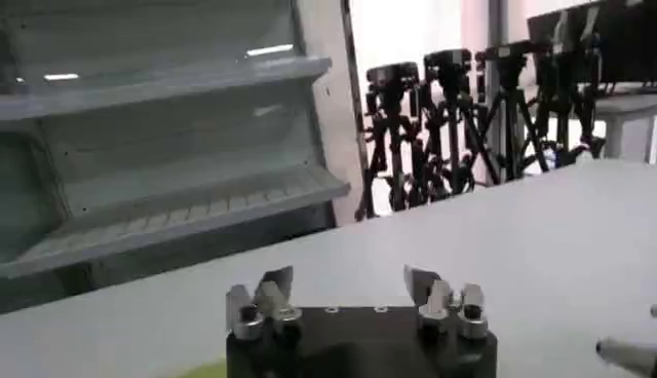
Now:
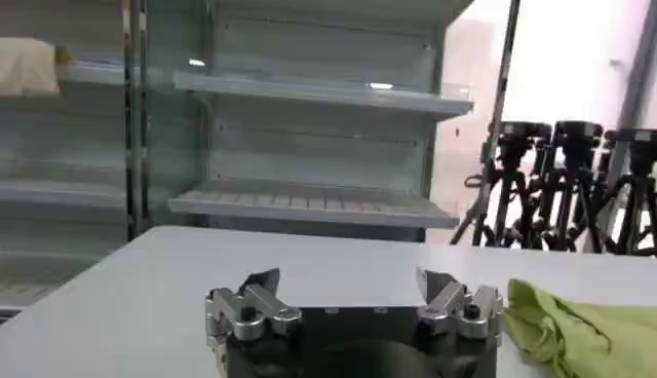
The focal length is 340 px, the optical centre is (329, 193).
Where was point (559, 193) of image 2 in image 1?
[445, 127]
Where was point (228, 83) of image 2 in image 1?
[27, 105]
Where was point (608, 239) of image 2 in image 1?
[498, 156]
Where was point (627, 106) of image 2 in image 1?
[492, 21]
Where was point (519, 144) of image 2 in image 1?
[395, 88]
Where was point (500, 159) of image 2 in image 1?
[381, 108]
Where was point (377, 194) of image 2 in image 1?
[269, 178]
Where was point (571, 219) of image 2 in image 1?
[462, 148]
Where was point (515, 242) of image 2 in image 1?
[415, 188]
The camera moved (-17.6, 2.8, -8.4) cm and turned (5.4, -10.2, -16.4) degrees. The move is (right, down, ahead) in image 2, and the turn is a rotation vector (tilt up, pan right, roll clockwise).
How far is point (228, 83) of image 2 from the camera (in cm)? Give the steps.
Match in image 1: (27, 105)
Lens distortion: small
With the camera's turn undone = (27, 105) rotated by (-5.4, 10.2, 16.4) degrees = (153, 85)
Parallax in x = 153 - 228 = -75 px
Pixels from centre = 153 - 329 = -176 px
Depth = (focal length × move right - pixels from centre × move ahead) / parallax = (340 × (-17.6) - (-176) × (-8.4)) / (-75) = (-5984 - 1478.4) / (-75) = -7462.4 / (-75) = 99.5 cm
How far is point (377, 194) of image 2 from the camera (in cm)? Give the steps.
Match in image 1: (269, 178)
Lens distortion: small
With the camera's turn undone = (269, 178) rotated by (-5.4, 10.2, 16.4) degrees = (331, 202)
Parallax in x = 331 - 377 = -46 px
Pixels from centre = 331 - 329 = 2 px
Depth = (focal length × move right - pixels from centre × move ahead) / parallax = (340 × (-17.6) - 2 × (-8.4)) / (-46) = (-5984 - (-16.8)) / (-46) = -5967.2 / (-46) = 129.7 cm
